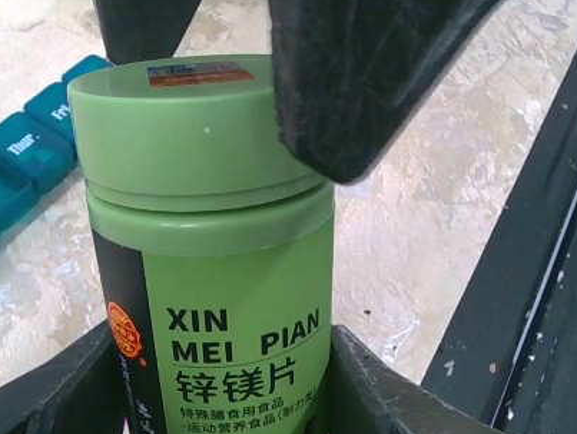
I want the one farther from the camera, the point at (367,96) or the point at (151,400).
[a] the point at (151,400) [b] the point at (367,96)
a

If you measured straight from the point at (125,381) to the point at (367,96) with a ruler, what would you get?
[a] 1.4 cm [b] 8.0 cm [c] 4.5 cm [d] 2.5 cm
b

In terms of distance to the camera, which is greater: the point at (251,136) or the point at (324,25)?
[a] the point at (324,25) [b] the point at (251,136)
b

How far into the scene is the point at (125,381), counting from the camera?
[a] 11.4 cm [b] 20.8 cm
a

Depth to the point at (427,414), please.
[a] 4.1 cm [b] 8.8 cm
b

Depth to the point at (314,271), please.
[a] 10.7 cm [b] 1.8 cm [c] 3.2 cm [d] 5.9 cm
a

